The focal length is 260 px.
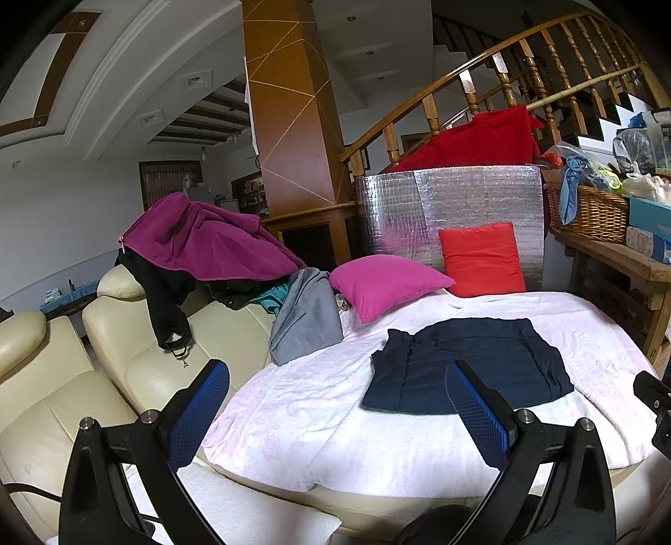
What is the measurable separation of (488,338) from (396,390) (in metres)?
0.287

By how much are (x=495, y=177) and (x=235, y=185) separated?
4638 mm

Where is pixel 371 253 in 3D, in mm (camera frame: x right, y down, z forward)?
(200, -187, 1377)

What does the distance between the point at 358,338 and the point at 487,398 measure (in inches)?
31.39

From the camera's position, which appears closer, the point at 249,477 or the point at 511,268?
the point at 249,477

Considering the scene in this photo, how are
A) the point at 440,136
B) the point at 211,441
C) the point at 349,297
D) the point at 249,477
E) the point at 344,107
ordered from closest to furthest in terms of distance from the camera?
the point at 249,477, the point at 211,441, the point at 349,297, the point at 440,136, the point at 344,107

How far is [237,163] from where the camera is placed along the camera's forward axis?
4.315 meters

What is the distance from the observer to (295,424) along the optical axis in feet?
1.711

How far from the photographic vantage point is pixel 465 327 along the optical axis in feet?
2.008

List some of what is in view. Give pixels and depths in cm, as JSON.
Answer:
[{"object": "tall wood-clad pillar", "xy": [289, 118], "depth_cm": 104.4}]

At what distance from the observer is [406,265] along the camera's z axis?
0.916 metres

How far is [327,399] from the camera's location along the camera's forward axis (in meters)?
0.587

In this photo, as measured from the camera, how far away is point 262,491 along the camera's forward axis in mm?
404

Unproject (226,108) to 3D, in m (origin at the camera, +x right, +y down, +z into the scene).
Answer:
(-1.641, -2.743, 2.982)

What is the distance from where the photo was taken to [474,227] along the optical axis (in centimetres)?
113.6

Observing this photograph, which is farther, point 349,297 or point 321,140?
point 321,140

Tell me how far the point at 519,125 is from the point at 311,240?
4.166 ft

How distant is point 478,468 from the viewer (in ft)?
1.022
